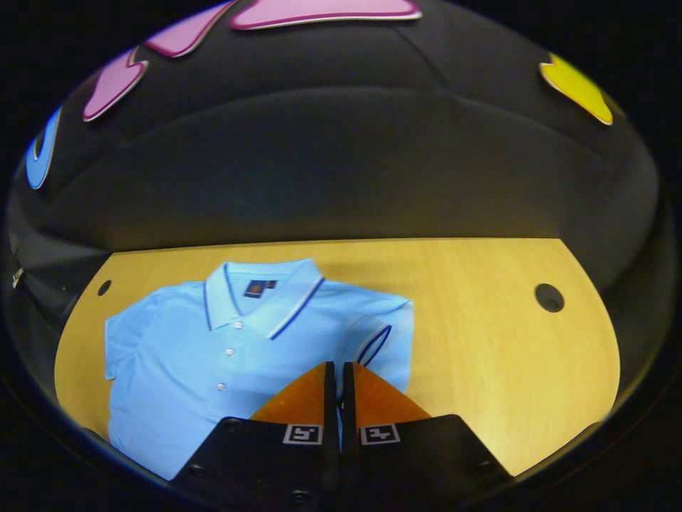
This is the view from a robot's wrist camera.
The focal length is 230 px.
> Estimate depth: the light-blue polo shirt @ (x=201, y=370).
~0.182m.
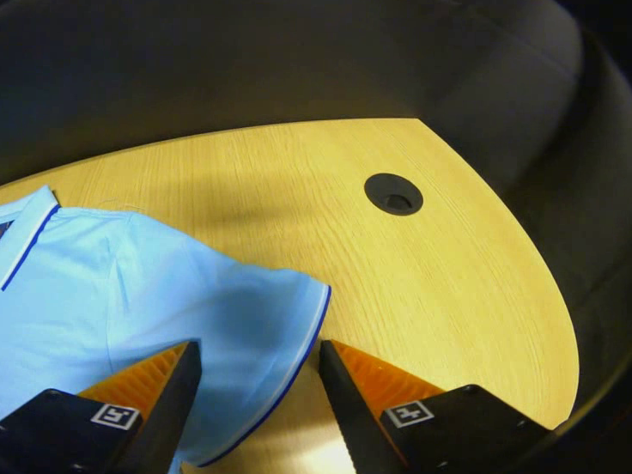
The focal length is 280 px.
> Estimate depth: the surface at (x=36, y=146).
~0.154m.
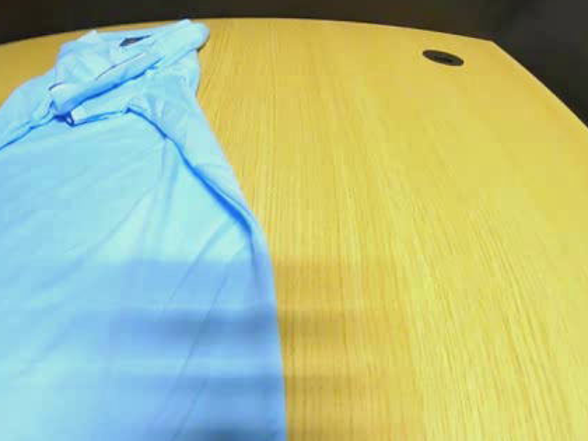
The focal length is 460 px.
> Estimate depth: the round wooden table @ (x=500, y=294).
~0.232m.
